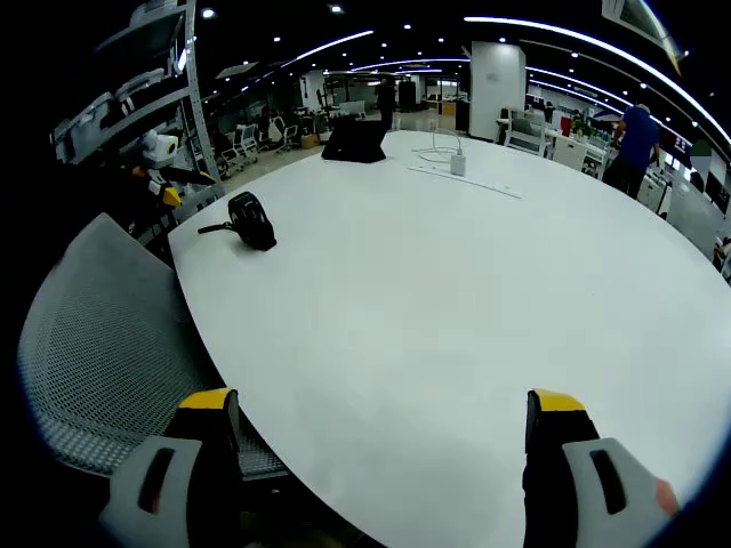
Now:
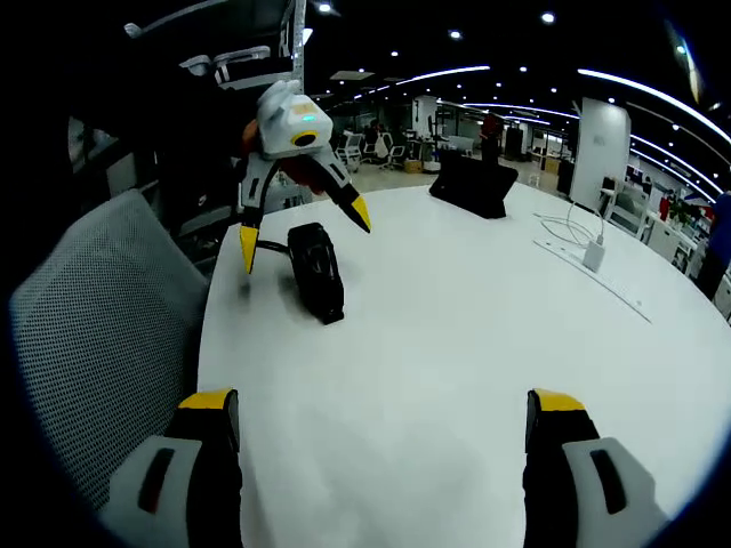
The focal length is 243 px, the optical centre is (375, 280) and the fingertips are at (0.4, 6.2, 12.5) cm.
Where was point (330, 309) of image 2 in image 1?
[266, 240]
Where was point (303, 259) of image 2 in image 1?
[242, 213]
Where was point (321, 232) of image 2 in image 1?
[250, 195]
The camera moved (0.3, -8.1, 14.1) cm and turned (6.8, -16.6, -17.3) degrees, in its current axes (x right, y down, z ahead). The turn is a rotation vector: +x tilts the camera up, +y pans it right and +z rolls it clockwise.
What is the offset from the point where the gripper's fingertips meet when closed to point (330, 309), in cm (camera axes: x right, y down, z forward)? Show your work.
Same point in image 1: (266, 240)
Lens distortion: too large to triangulate
Depth by eye: about 25.7 cm
Right of the camera = (x - centre x) * depth / focal length = (330 - 375) * 25.7 / 243 = -4.8 cm
Down from the camera = (y - centre y) * depth / focal length = (309 - 280) * 25.7 / 243 = 3.1 cm
Offset = (right, down, depth) - fingertips = (-4.8, 3.1, 25.7) - (0.4, 6.2, 12.5) = (-5.2, -3.1, 13.2) cm
Between the fingers? no
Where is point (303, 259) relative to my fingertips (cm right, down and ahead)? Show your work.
Same point in image 1: (242, 213)
Lens distortion: too large to triangulate
Depth by eye: about 24.3 cm
Right of the camera: about -7.4 cm
Down from the camera: about -2.1 cm
Offset = (right, down, depth) - fingertips = (-7.4, -2.1, 24.3) - (0.4, 6.2, 12.5) = (-7.8, -8.3, 11.8) cm
Between the fingers? no
